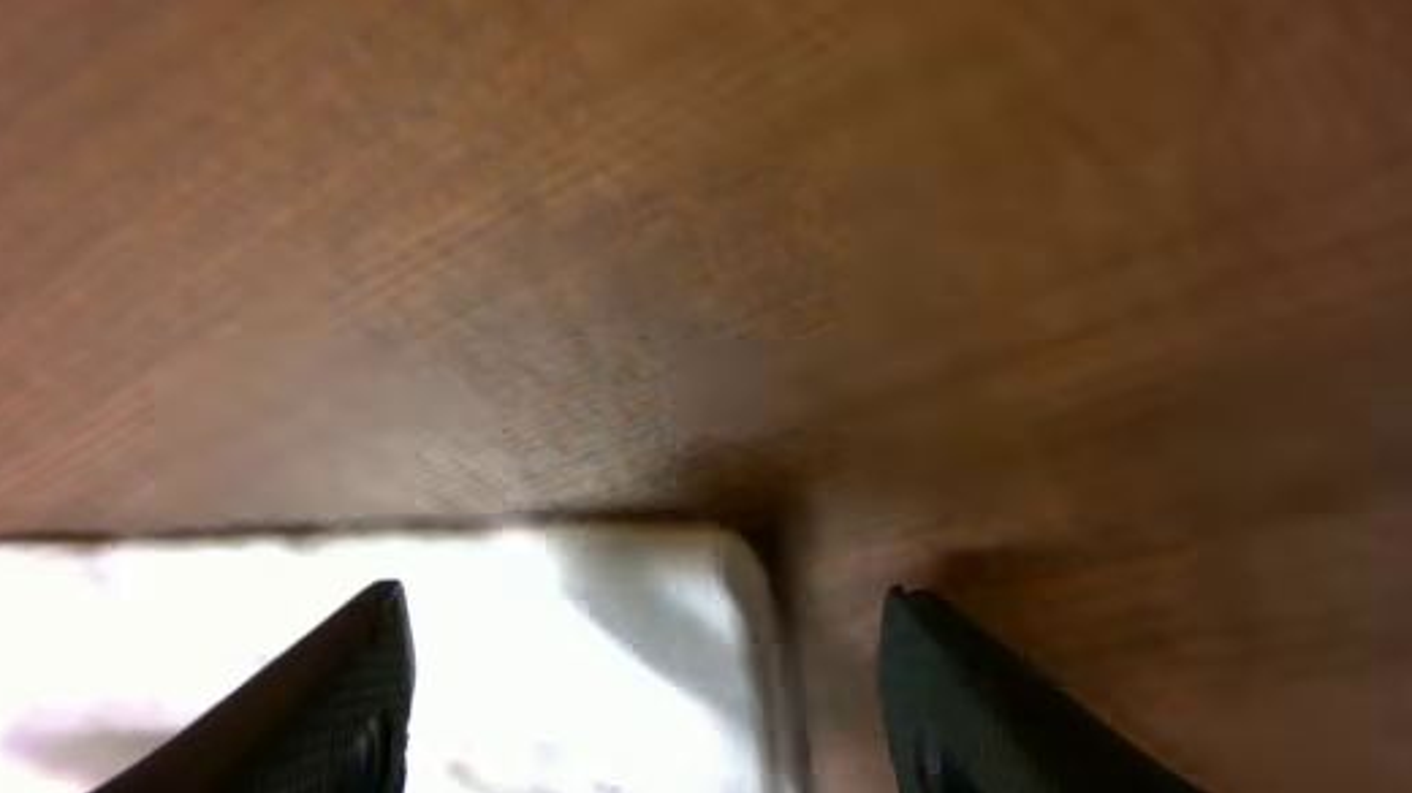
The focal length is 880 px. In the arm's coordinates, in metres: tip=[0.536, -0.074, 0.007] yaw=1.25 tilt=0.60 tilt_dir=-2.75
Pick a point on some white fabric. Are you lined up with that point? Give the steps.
White fabric: pixel (14, 661)
Going straight down, the gripper lands at: (721, 585)
Gap right in the picture: about -0.153 m
Gap up in the picture: about -0.036 m
Picture right, in the arm's axes = (cos(yaw), sin(yaw)) = (cos(1.25), sin(1.25)) = (0.315, 0.949)
Picture up, in the arm's axes = (-sin(yaw), cos(yaw)) = (-0.949, 0.315)
Move = gap right * picture right + gap up * picture up = -0.153 * (0.315, 0.949) + (-0.036) * (-0.949, 0.315) = (-0.014, -0.157) m
Goal = tip + move = (0.536, -0.074) + (-0.014, -0.157) = (0.522, -0.231) m
Length of the move = sqrt((-0.014)^2 + (-0.157)^2) = 0.158 m
Lined up (within 0.02 m)? 0.158 >= 0.02, so no
